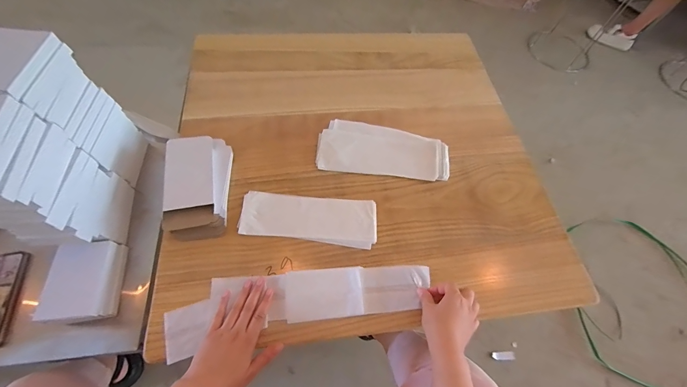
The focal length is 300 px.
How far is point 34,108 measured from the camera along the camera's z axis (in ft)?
1.390

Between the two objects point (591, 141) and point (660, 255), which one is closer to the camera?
point (660, 255)

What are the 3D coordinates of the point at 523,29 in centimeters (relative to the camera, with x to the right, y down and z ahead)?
(110.8, -101.1, 184.3)

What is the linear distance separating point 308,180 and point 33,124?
1.375 feet

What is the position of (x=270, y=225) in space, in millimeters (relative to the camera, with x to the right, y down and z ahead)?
(-137, 59, 561)

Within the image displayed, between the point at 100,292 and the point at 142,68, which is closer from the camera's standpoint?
the point at 100,292

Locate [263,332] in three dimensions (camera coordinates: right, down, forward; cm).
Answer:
(-12.7, 22.0, 47.5)

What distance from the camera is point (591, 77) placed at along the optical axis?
1671 millimetres

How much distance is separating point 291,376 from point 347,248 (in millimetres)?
586

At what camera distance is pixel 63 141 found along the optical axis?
45.7cm

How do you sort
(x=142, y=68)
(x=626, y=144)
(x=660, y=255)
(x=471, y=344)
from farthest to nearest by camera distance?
(x=626, y=144), (x=660, y=255), (x=471, y=344), (x=142, y=68)

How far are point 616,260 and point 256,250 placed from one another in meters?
1.411

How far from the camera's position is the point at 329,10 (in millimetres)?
1709

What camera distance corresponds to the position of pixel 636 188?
137.0 centimetres

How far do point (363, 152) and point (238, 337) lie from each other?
42.0 cm

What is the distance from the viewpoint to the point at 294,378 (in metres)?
0.900

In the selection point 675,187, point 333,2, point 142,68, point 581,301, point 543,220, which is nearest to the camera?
point 581,301

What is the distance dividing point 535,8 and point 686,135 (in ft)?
3.621

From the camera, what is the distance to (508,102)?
5.200 ft

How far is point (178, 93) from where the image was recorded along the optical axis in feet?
2.914

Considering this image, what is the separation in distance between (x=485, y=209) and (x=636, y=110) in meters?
1.691

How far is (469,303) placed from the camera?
1.552 ft

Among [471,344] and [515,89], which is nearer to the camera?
[471,344]
